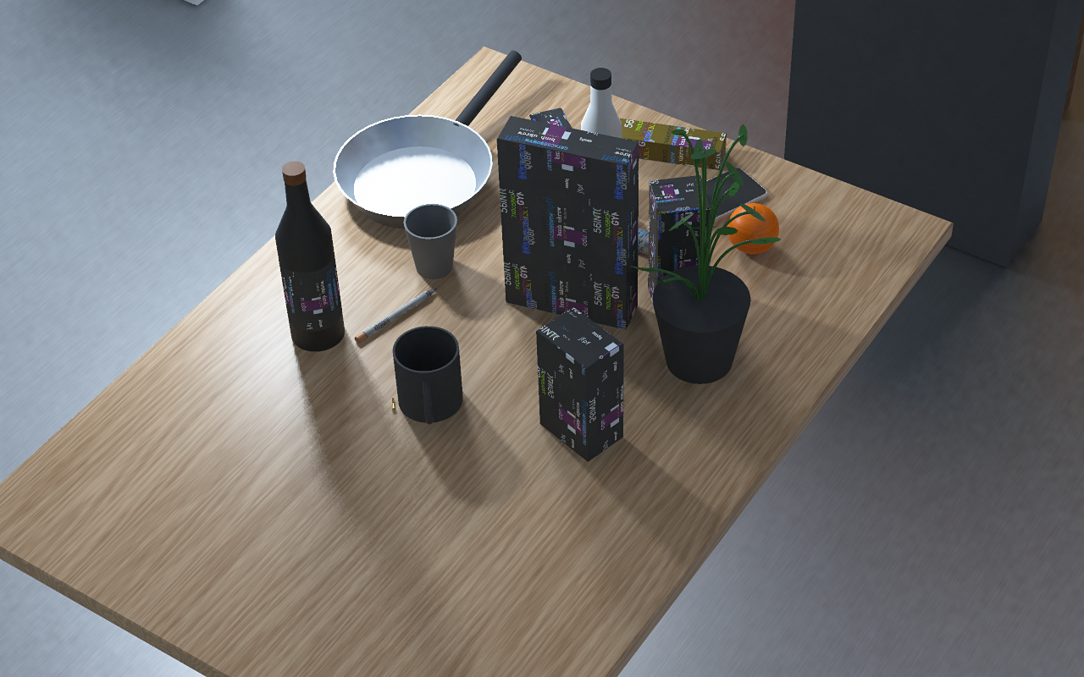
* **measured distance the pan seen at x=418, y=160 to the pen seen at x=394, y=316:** 0.35m
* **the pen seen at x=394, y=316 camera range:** 2.83m
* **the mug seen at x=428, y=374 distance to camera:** 2.63m
